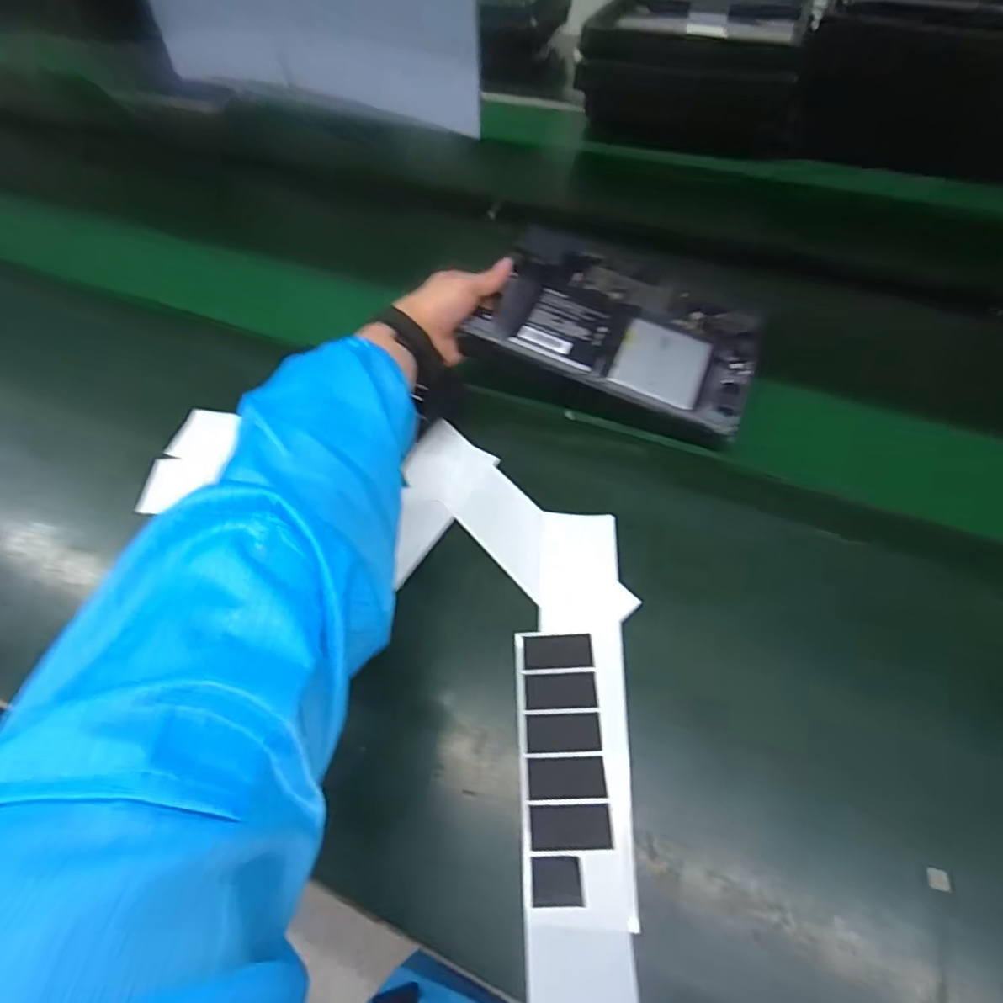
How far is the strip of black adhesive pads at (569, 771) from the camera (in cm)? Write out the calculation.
Opposite edges: (559, 633), (573, 908)
Actual size ≈ 17.6 cm
Apparent size = sqrt((573 - 559)^2 + (908 - 633)^2) = 275 px
Focal length ≈ 580 px
Distance from the camera = focal length * actual size / apparent size = 580 * 17.6 / 275 = 37.1 cm
